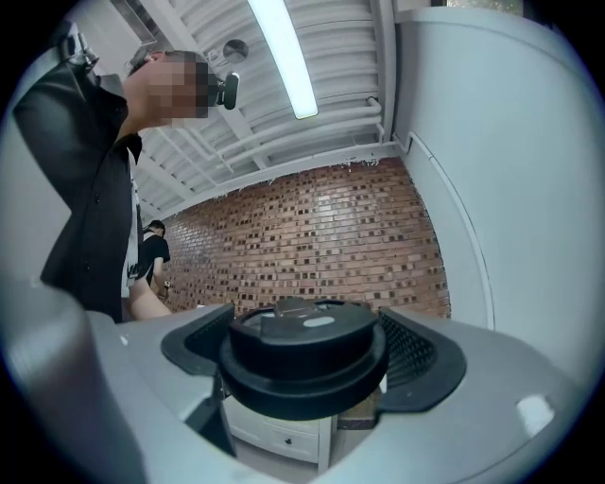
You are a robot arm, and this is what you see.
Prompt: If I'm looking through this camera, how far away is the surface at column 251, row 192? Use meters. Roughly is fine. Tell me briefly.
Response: Somewhere near 1.7 m.

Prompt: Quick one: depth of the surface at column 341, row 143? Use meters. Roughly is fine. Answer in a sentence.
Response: The depth is 1.7 m.

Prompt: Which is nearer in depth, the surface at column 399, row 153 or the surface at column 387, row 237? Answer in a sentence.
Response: The surface at column 387, row 237 is in front.

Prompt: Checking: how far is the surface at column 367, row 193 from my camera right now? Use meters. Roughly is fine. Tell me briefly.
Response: Approximately 1.2 m.

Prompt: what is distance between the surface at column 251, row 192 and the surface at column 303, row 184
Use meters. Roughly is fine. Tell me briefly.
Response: About 0.7 m, straight-line.

